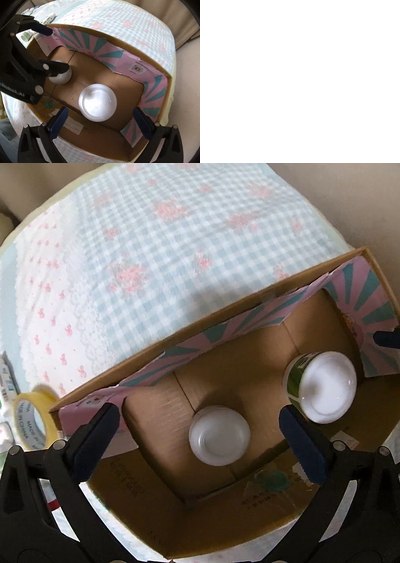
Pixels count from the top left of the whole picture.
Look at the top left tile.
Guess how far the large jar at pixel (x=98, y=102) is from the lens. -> about 12.7cm
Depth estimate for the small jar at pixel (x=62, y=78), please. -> about 14.4cm
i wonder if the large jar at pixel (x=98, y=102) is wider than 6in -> nope
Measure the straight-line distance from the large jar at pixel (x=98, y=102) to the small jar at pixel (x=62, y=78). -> about 8.7cm
